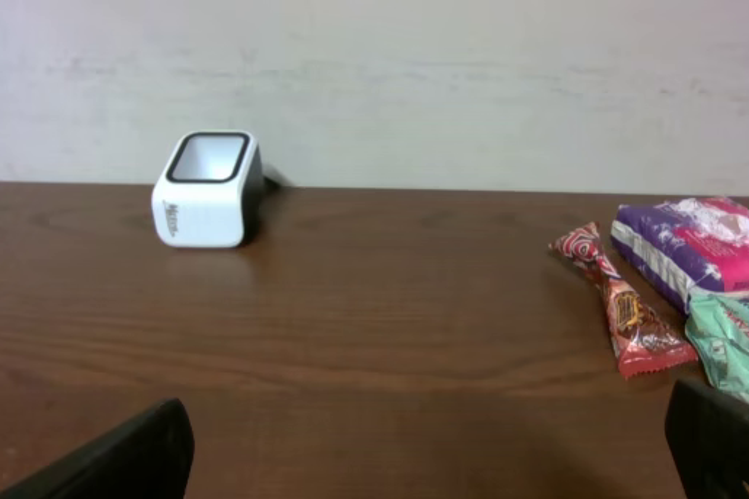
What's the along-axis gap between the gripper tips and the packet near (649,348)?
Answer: 0.207m
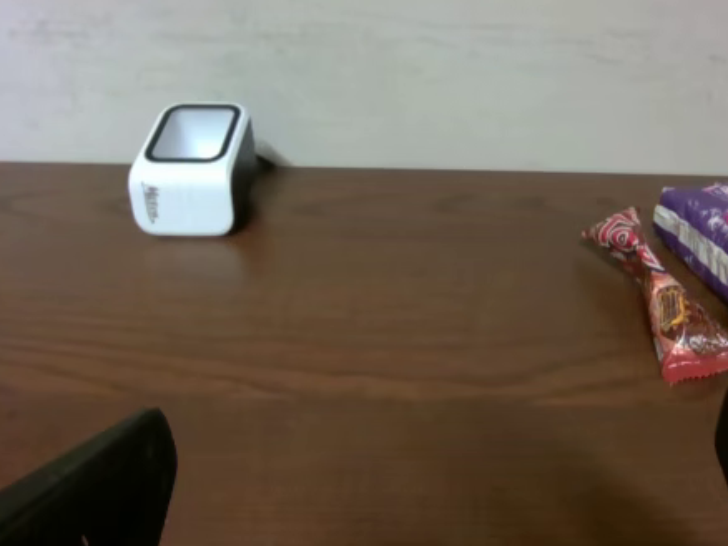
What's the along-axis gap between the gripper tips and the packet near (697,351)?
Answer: 0.207m
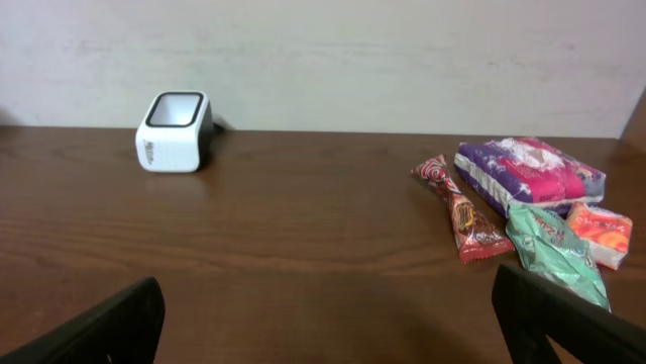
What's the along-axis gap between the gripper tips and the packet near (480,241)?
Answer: 0.208m
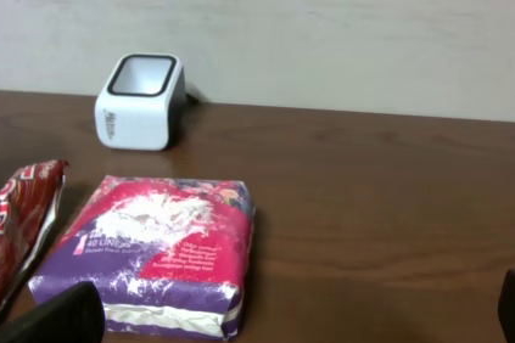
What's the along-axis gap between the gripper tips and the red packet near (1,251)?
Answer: 0.156m
